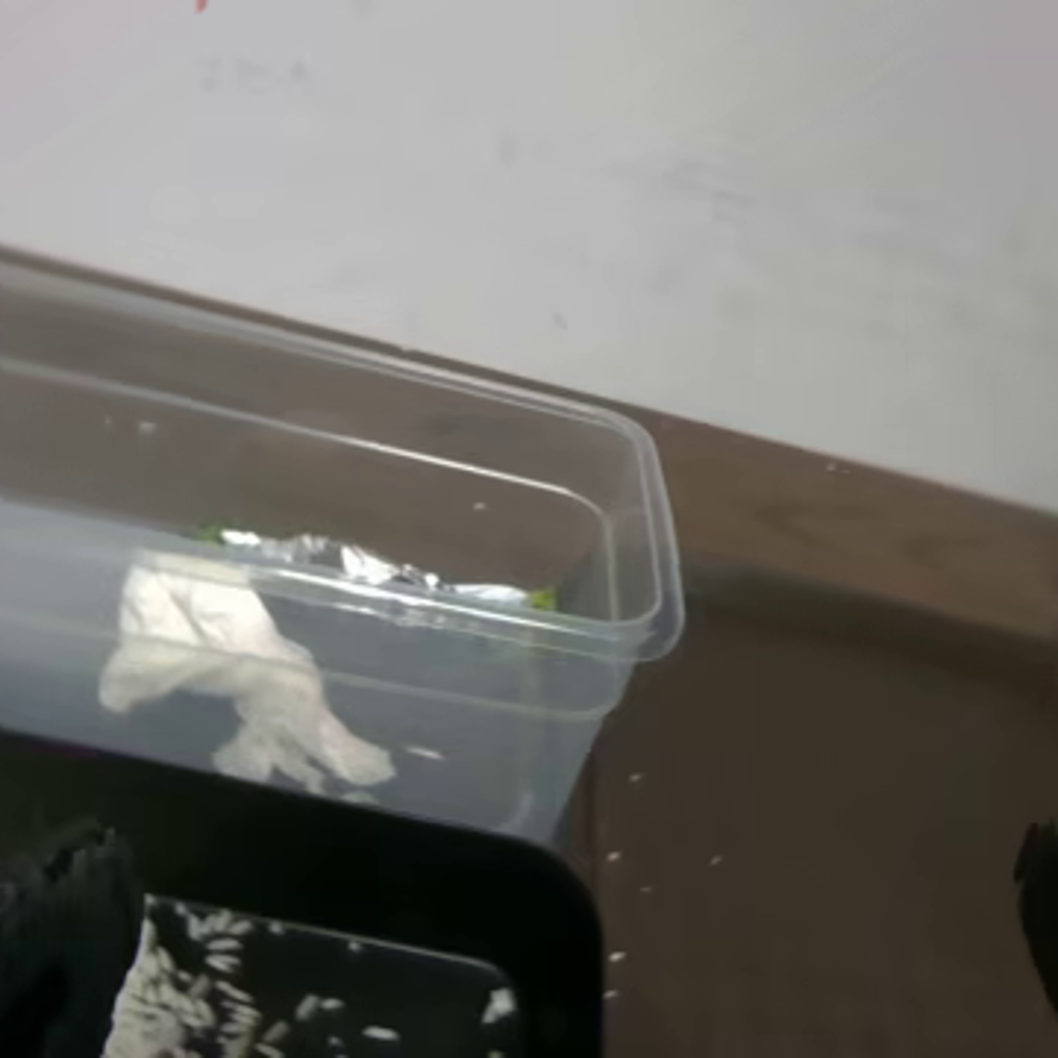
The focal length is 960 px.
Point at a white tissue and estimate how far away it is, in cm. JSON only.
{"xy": [204, 645], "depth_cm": 23.2}
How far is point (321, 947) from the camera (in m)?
0.254
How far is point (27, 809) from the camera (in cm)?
24.4
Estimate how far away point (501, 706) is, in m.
0.245
